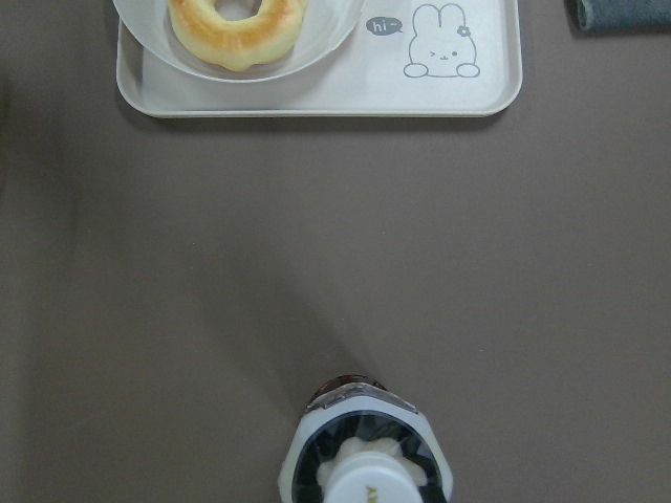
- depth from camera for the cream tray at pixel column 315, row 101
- 37.3 cm
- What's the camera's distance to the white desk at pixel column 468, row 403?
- I don't see the white desk anywhere in the frame.
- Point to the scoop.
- The camera can't see the scoop from here.
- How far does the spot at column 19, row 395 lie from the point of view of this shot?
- 34.3 cm
